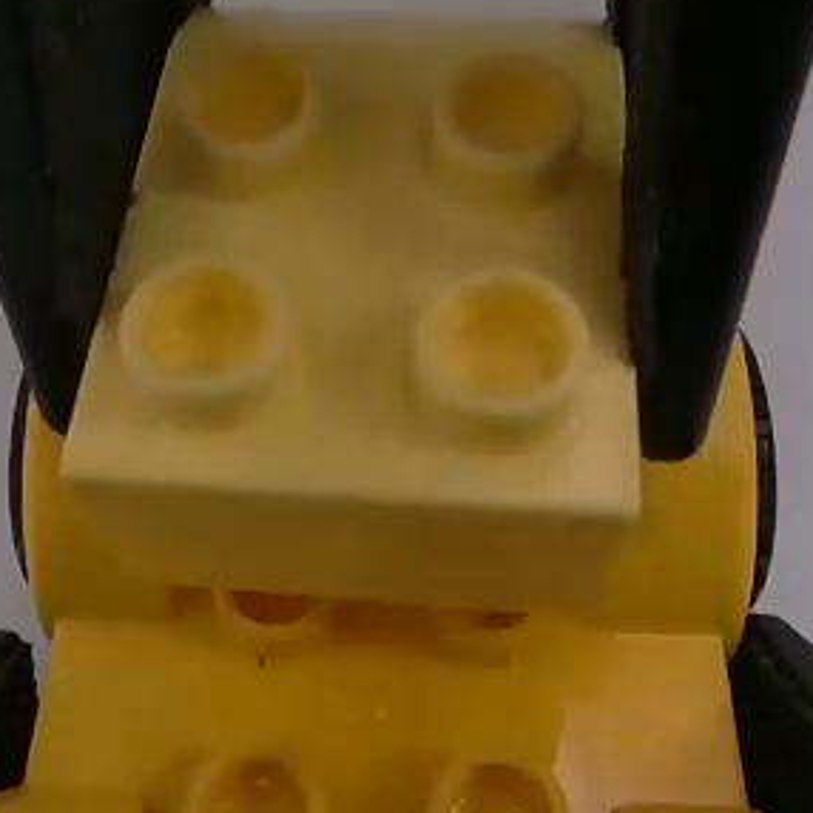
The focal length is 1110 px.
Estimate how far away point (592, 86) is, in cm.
7.7
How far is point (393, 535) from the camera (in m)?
0.067
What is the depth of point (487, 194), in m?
0.073
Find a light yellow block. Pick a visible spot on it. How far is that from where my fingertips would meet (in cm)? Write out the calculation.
Where the fingertips would meet: pixel (376, 689), depth ≈ 9.5 cm
Light yellow block: pixel (262, 439), depth ≈ 6.6 cm
Forward = object depth − fingertip depth = 6.6 − 9.5 = -2.9 cm
Right of the fingertips ≈ -0.7 cm
Down from the fingertips ≈ -2.5 cm
Total distance = √(forward² + right² + down²) = √((-2.9)² + (-0.7)² + (-2.5)²) = 3.9 cm
